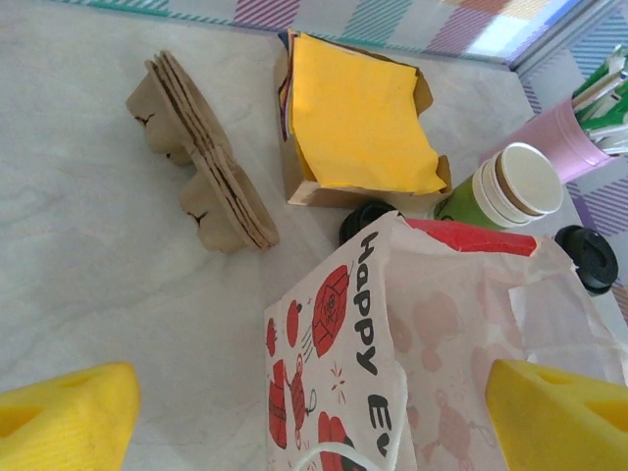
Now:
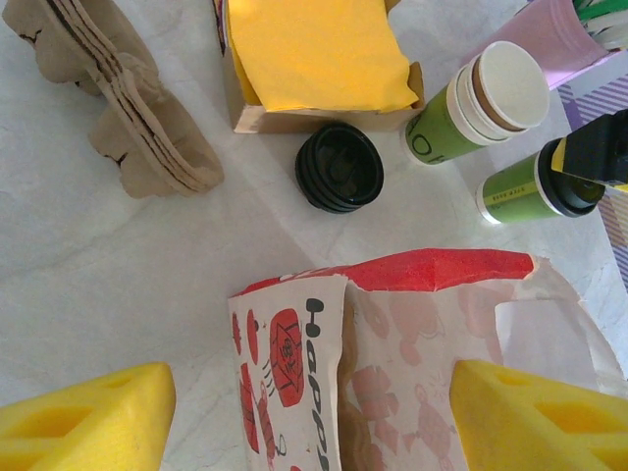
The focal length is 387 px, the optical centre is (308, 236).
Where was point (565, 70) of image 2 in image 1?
[572, 169]
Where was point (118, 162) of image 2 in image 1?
[198, 219]
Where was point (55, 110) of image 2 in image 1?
[145, 175]
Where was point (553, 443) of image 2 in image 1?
on the gripper
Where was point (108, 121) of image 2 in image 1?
[198, 185]
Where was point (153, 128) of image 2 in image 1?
[236, 191]
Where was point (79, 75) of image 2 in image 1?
[174, 148]
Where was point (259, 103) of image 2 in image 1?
[315, 179]
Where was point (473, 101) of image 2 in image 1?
[497, 188]
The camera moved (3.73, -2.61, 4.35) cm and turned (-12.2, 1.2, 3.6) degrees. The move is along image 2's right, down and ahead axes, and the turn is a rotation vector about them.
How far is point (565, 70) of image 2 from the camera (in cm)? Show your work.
Match in image 1: (572, 169)
Lens distortion: small
Corrected for the turn = (572, 169) rotated by (12.2, -1.2, -3.6) degrees = (570, 64)
Shift in y = 64 - 70 = -6 px, too small to triangulate
Estimated depth ≈ 43.8 cm
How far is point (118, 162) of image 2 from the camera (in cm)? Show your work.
Match in image 1: (198, 219)
Lens distortion: small
Corrected for the turn = (198, 219) rotated by (12.2, -1.2, -3.6) degrees = (182, 142)
Shift in x = 182 - 118 = 64 px
Pixels from centre = 182 - 308 = -126 px
Depth = (focal length · move right - pixels from centre · move ahead) / shift = (387 · 3.73 - (-126) · 4.35) / 64 = (1443.51 - (-548.1)) / 64 = 1991.61 / 64 = 31.1 cm
